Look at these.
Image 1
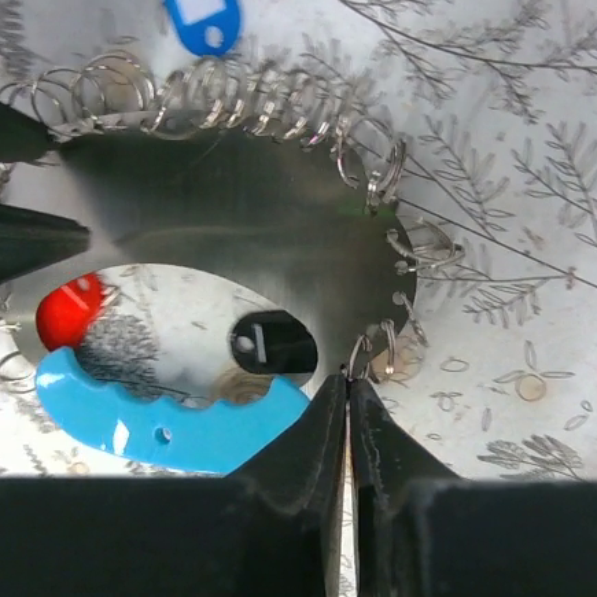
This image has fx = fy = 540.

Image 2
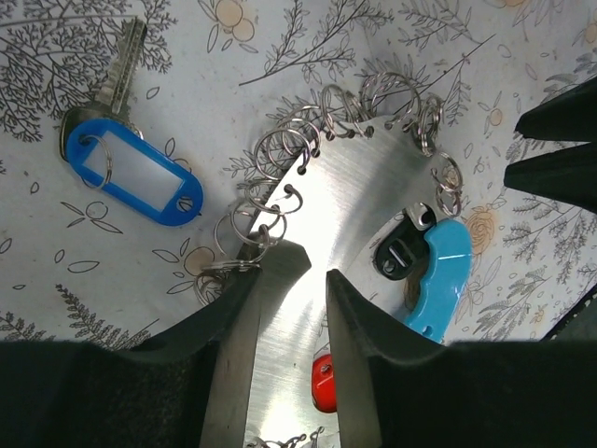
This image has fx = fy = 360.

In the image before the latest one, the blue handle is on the left.
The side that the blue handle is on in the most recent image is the right.
